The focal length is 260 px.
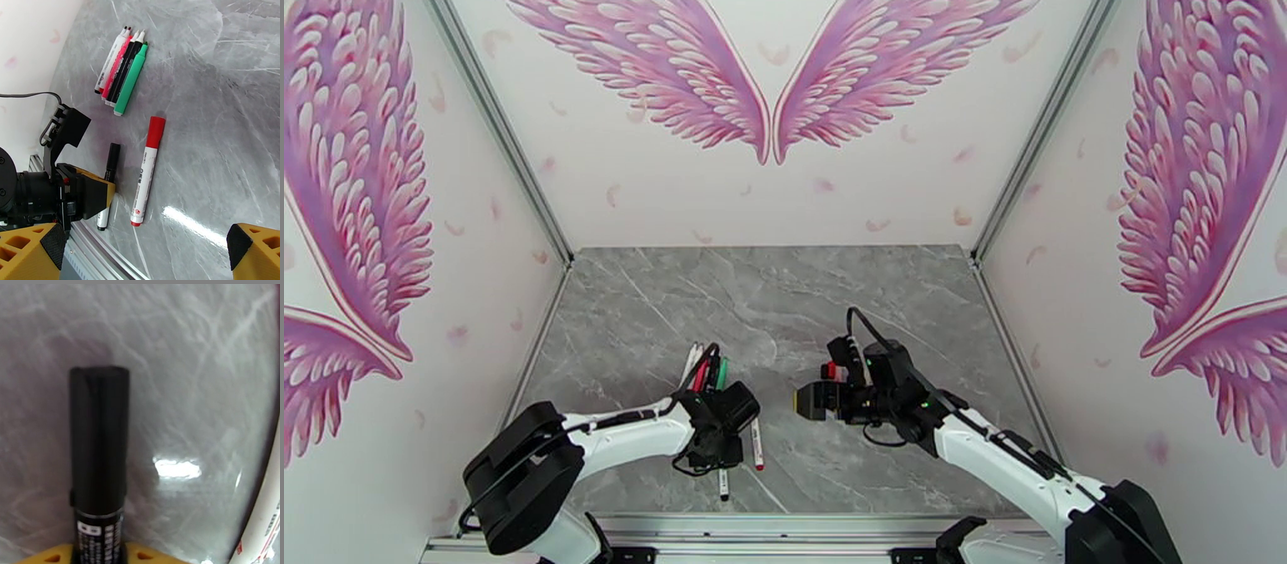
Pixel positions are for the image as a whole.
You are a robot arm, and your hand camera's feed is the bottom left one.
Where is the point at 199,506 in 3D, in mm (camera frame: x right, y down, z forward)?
(23, 31, 94)

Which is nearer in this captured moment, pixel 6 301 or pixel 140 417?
pixel 6 301

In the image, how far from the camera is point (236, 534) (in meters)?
0.107

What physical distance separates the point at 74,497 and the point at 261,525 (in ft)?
0.247

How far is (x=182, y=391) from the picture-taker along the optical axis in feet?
0.249

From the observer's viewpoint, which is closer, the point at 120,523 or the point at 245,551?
the point at 120,523

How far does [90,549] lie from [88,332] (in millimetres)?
63

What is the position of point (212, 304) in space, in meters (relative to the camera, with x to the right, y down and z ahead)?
(0.023, -0.035, 0.069)

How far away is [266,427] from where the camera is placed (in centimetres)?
8.9

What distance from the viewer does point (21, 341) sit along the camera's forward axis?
60 millimetres

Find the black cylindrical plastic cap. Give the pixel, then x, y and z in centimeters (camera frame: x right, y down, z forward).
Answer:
(99, 433), at (-0.9, 0.2, 5.9)

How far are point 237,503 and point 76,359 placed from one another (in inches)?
3.28

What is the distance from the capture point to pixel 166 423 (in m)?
0.078

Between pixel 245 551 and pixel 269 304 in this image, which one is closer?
pixel 269 304

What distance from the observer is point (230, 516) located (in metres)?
0.101

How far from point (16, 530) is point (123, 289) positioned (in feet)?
0.281

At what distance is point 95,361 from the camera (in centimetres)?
6.7

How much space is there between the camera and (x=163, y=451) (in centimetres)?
8.1
